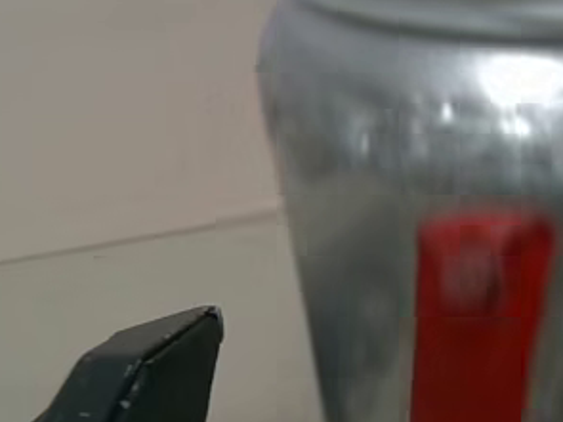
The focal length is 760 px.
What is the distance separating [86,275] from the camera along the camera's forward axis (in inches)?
8.64

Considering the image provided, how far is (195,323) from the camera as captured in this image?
9.3cm

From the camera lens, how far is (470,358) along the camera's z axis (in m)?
0.06

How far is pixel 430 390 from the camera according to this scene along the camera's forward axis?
0.191ft

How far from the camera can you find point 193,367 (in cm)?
9.0

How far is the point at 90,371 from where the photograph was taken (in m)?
0.08

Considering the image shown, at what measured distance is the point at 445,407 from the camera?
0.06 m

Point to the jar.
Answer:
(525, 325)
